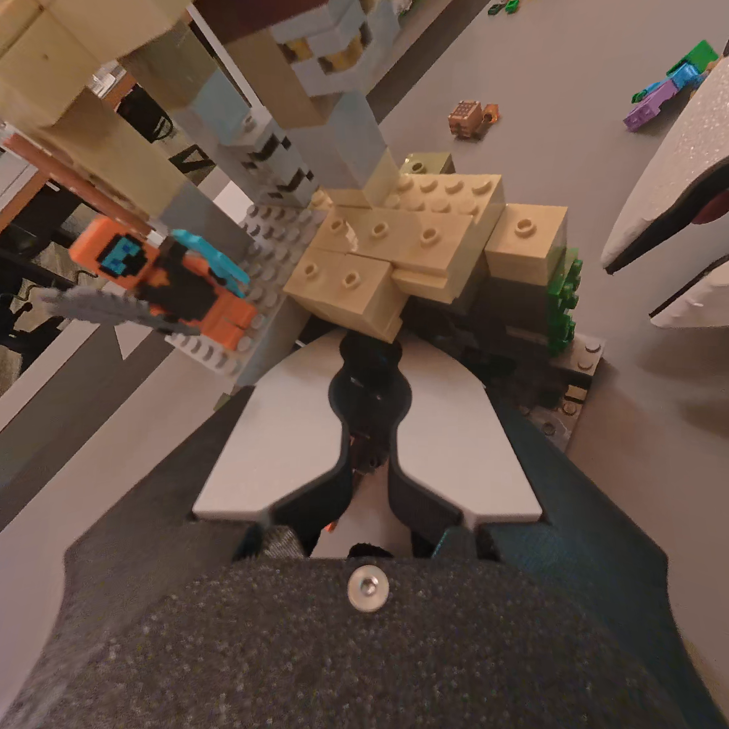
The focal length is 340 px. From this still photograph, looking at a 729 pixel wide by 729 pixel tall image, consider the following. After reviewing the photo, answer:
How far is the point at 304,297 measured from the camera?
0.098m

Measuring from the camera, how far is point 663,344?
136 millimetres

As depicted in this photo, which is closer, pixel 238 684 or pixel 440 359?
pixel 238 684

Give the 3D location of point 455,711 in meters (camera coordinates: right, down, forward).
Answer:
(0.010, 0.040, 0.040)

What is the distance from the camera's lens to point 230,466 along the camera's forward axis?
73 millimetres

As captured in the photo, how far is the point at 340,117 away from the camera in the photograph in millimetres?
79

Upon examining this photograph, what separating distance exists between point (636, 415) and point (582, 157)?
0.482 feet

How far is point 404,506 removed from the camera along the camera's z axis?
2.90 inches

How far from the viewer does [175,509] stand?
0.212ft

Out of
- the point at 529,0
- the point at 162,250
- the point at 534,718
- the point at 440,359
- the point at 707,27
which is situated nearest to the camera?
the point at 534,718

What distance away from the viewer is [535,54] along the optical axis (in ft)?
0.753

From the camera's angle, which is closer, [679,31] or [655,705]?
[655,705]

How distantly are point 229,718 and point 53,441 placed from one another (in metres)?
0.405

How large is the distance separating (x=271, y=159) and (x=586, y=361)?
0.449ft

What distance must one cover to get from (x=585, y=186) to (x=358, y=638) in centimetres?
22.2

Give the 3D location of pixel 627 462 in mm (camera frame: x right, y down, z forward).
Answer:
(101, 37, 129)

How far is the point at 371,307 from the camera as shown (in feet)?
0.293

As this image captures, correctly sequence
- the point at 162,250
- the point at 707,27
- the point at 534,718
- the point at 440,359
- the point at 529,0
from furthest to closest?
1. the point at 529,0
2. the point at 707,27
3. the point at 440,359
4. the point at 162,250
5. the point at 534,718

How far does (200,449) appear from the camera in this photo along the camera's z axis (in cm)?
7.6

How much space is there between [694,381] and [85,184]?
0.210 meters

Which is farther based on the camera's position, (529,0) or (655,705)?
(529,0)

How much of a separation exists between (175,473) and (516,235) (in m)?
0.098

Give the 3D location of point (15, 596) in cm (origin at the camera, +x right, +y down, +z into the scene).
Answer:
(-26.3, 17.4, 27.0)
